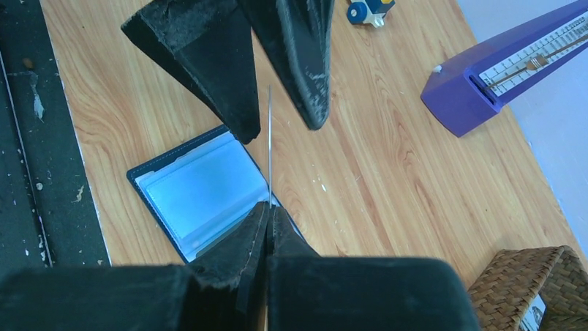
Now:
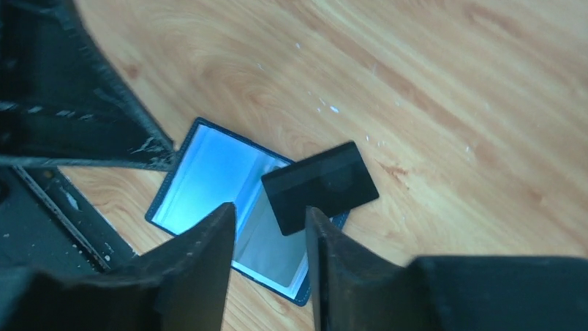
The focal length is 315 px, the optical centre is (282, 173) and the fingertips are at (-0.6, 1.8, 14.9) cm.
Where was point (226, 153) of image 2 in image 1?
[239, 166]
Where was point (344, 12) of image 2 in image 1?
[355, 132]
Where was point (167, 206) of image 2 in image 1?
[160, 176]
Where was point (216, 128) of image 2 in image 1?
[240, 143]
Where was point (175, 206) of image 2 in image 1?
[166, 179]
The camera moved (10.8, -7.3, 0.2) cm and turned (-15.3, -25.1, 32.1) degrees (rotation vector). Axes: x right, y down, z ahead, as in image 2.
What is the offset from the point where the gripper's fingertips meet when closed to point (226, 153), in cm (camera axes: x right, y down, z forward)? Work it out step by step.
Same point in image 1: (239, 166)
Lens distortion: small
With the camera's turn undone = (239, 166) rotated by (15.3, 25.1, -32.1) degrees = (353, 67)
Parallax in x = 353 - 226 = 127 px
Pixels from centre = 353 - 282 = 71 px
Depth = (focal length · move right - pixels from centre · move ahead) / parallax = (315 · 10.8 - 71 · 0.2) / 127 = (3402 - 14.2) / 127 = 3387.8 / 127 = 26.7 cm
Right of the camera = (x - centre x) · depth / focal length = (226 - 282) · 26.7 / 315 = -4.7 cm
Down from the camera = (y - centre y) · depth / focal length = (153 - 173) · 26.7 / 315 = -1.7 cm
Offset = (right, down, depth) - fingertips = (-4.7, -1.7, 26.7) - (-0.6, 1.8, 14.9) = (-4.1, -3.5, 11.8) cm
Is that point where the fingertips would close? no
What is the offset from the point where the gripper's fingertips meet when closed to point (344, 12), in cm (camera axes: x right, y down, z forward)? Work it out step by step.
Same point in image 1: (355, 132)
Lens distortion: small
With the camera's turn undone = (355, 132) rotated by (15.3, 25.1, -32.1) degrees = (462, -67)
Parallax in x = 462 - 344 = 118 px
Pixels from centre = 462 - 282 = 180 px
Depth = (focal length · move right - pixels from centre · move ahead) / parallax = (315 · 10.8 - 180 · 0.2) / 118 = (3402 - 36) / 118 = 3366 / 118 = 28.5 cm
Right of the camera = (x - centre x) · depth / focal length = (344 - 282) · 28.5 / 315 = 5.6 cm
Down from the camera = (y - centre y) · depth / focal length = (12 - 173) · 28.5 / 315 = -14.6 cm
Offset = (right, down, depth) - fingertips = (5.6, -14.6, 28.5) - (-0.6, 1.8, 14.9) = (6.2, -16.4, 13.6) cm
Is that point where the fingertips would close? no
